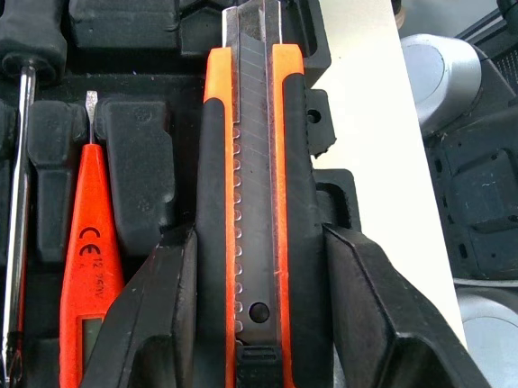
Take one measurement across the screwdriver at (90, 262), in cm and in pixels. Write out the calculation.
Physical size ≈ 1.4 cm
Edge pixels: (66, 259), (120, 266)
Size in pixels = √((120 - 66)² + (266 - 259)²) = 54 px
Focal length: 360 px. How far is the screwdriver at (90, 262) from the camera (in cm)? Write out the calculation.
Depth = focal length · physical size / size in pixels = 360 · 1.4 / 54 = 9.3 cm
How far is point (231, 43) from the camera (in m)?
0.103
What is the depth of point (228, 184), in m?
0.089
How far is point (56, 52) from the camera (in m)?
0.110
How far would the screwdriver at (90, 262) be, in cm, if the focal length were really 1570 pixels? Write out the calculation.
Depth = focal length · physical size / size in pixels = 1570 · 1.4 / 54 = 40.7 cm
